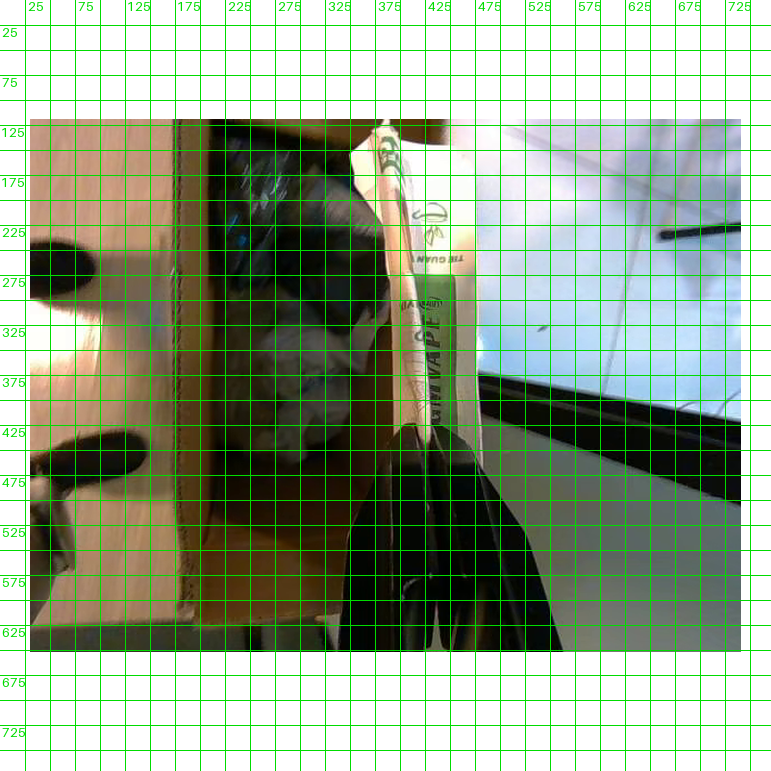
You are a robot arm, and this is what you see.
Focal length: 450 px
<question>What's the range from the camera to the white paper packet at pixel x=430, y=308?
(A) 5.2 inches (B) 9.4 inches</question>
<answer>(A)</answer>
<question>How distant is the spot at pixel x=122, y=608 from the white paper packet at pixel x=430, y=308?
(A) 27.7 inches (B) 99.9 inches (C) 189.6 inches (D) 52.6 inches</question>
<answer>(A)</answer>
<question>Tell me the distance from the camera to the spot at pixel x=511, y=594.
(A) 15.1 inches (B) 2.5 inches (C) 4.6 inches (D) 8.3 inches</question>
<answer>(B)</answer>
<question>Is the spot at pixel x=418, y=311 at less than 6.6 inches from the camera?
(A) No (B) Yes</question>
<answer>(B)</answer>
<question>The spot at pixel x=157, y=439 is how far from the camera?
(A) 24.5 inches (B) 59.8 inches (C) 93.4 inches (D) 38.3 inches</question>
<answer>(A)</answer>
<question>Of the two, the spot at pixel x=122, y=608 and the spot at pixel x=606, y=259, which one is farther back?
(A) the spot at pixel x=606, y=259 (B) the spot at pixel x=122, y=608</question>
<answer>(A)</answer>
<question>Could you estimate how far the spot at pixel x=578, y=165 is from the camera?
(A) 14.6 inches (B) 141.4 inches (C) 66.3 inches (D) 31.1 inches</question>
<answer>(D)</answer>
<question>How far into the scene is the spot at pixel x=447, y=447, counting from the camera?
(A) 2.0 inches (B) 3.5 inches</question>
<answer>(B)</answer>
